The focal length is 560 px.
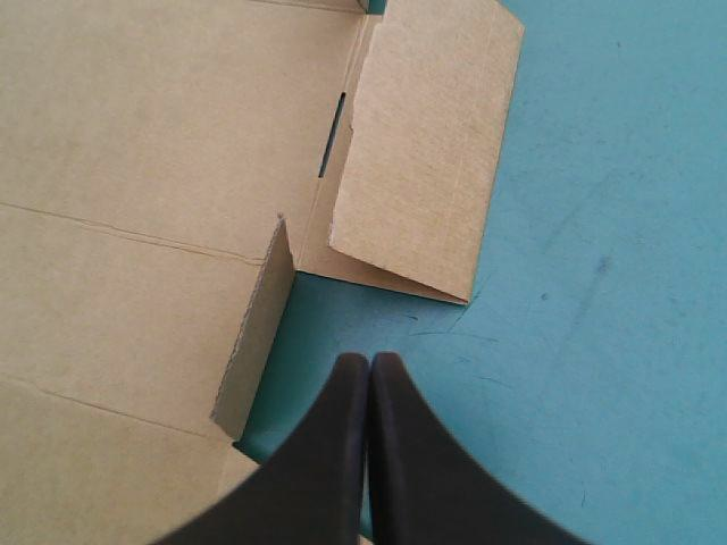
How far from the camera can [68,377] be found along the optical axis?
0.33 metres

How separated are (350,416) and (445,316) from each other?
229 mm

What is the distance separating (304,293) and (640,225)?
0.19 metres

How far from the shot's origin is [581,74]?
1.143ft

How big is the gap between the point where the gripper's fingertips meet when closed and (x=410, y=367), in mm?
192

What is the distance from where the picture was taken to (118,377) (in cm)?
32.5

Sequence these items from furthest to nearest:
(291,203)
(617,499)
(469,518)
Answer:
(291,203), (617,499), (469,518)

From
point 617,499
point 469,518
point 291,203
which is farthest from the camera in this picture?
point 291,203

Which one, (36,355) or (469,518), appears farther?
(36,355)

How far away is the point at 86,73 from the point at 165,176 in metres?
0.10

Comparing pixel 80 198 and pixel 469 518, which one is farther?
pixel 80 198

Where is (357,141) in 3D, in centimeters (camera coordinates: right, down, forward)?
(-0.2, -5.0, 26.9)

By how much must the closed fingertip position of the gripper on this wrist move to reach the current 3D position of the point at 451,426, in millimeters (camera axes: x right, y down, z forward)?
(46, 63, 175)

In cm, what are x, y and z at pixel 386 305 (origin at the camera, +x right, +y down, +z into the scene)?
(1.4, 3.4, 32.0)

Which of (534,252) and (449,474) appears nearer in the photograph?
(449,474)

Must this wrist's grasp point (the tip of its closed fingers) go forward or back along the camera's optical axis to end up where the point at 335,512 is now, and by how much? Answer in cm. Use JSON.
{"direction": "back", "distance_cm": 5.7}

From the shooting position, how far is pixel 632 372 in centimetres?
29.5

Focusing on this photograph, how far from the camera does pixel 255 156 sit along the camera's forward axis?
14.09 inches

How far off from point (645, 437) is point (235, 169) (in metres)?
0.28

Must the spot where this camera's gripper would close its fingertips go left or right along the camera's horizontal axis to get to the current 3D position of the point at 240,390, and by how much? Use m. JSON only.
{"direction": "left", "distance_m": 0.062}

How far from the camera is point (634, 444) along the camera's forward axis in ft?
0.94

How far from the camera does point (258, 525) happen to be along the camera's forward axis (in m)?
0.06

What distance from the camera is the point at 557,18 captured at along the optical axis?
1.188ft

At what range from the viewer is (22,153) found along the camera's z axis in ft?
1.24

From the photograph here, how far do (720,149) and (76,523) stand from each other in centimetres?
41.4

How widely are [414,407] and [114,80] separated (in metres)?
0.37

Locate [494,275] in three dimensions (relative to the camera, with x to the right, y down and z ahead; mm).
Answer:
(75, 17, 318)
